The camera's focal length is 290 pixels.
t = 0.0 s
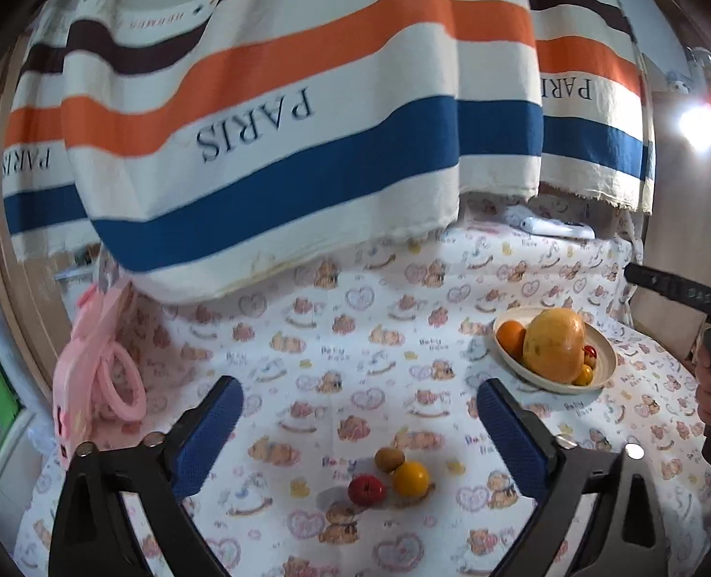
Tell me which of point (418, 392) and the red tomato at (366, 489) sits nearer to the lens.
The nearer one is the red tomato at (366, 489).
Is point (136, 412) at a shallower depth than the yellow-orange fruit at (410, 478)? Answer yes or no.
no
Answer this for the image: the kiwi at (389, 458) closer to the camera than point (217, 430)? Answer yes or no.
no
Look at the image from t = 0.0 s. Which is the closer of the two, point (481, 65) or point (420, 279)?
Looks like point (481, 65).
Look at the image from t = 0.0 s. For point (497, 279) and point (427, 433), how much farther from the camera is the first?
Approximately 0.124m.
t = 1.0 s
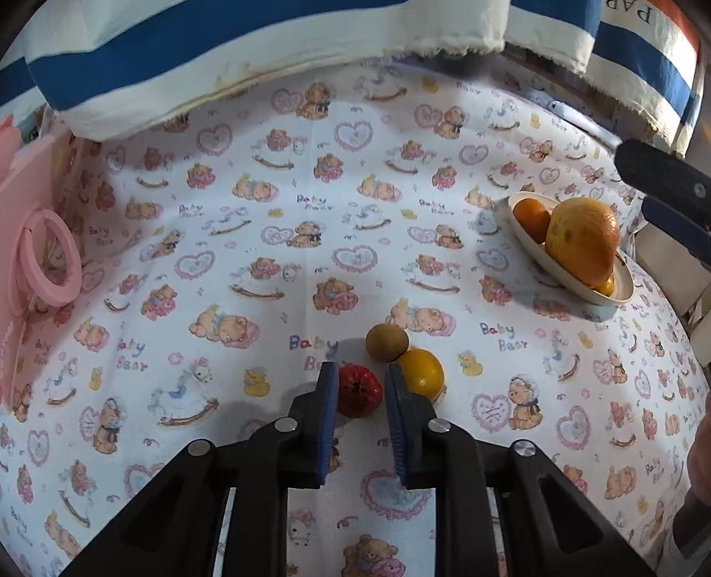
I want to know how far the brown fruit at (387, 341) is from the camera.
Maybe 0.154m.
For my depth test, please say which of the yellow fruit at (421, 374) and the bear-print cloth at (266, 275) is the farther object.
It would be the bear-print cloth.
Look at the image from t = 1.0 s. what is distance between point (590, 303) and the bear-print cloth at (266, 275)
It comes to 0.311m.
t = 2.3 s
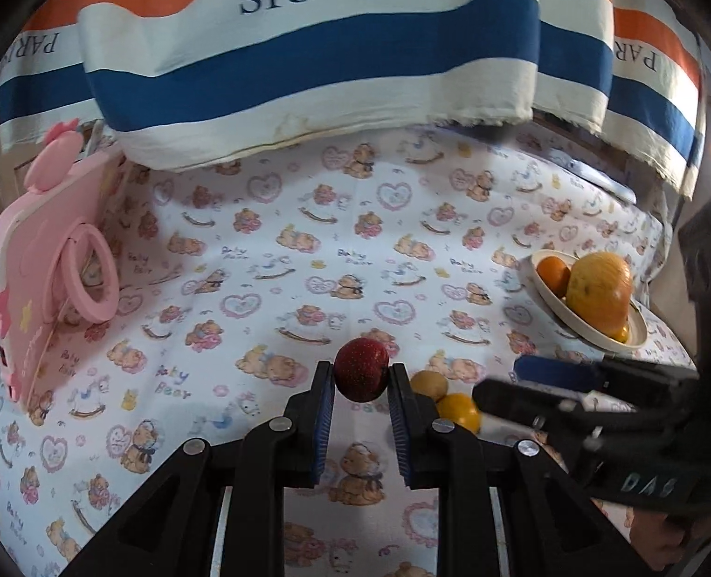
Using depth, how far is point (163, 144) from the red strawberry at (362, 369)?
Best guess: 0.220m.
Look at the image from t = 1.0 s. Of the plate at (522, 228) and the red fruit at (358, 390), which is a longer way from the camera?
The farther one is the plate.
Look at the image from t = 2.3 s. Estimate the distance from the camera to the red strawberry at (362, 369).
0.107m.
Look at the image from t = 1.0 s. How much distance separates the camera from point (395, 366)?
Roughly 0.116m.
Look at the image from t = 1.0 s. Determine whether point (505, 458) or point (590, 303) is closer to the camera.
I'd say point (505, 458).
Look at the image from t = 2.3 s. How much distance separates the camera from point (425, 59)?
0.171m or so.
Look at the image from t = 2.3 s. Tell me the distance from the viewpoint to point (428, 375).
About 0.165m from the camera.
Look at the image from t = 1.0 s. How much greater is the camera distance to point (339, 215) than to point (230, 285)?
It's 0.069m farther away.
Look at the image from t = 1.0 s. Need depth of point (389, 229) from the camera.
About 0.259m.
